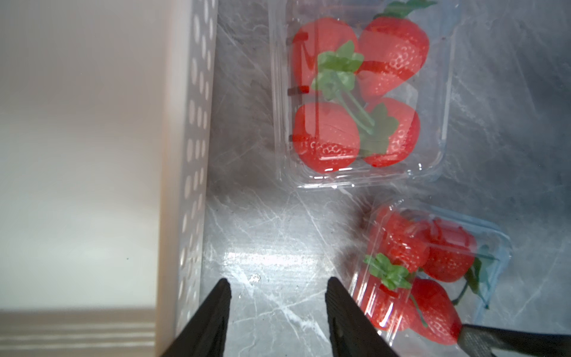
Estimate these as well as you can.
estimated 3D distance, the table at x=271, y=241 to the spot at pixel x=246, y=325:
66 millimetres
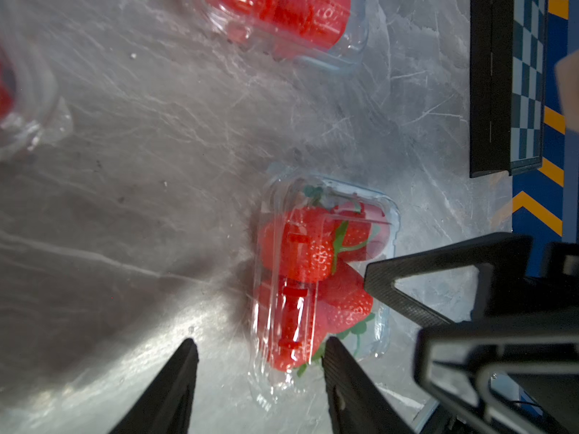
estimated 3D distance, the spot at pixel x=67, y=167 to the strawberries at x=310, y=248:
108 millimetres
